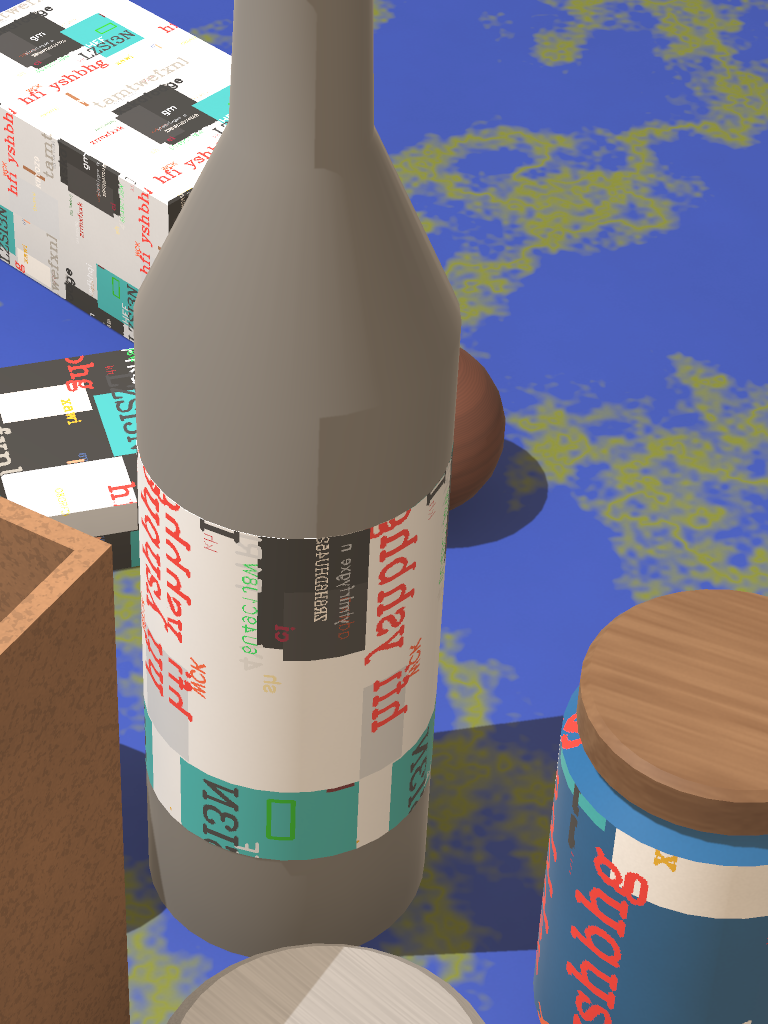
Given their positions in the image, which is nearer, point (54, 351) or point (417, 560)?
point (417, 560)

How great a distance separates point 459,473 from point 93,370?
0.125 m

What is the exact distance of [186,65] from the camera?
3.095ft

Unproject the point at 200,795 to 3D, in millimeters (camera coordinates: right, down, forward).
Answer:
(-47, 72, 704)

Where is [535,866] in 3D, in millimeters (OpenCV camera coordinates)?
(42, 98, 765)

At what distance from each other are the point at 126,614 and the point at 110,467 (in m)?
0.046

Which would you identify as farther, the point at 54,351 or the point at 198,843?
the point at 54,351

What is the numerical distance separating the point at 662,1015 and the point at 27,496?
26.8 centimetres

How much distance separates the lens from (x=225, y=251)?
608 millimetres

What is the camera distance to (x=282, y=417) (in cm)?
61.4

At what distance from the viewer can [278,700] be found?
67.2cm

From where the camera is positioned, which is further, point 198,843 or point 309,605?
point 198,843

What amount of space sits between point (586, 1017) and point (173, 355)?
0.200 meters

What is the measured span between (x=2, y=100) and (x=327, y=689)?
330mm

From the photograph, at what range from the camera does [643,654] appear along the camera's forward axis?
25.88 inches

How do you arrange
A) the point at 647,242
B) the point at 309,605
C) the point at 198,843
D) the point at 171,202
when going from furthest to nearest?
the point at 647,242
the point at 171,202
the point at 198,843
the point at 309,605

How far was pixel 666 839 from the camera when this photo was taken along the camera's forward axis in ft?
2.091

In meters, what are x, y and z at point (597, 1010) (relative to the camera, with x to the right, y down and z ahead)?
(0.053, 0.123, 0.684)

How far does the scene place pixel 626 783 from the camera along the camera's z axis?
25.08 inches

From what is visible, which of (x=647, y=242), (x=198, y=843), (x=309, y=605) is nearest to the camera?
(x=309, y=605)

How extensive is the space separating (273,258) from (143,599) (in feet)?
0.394

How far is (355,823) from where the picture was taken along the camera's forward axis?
2.320 feet

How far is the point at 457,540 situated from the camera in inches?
34.07
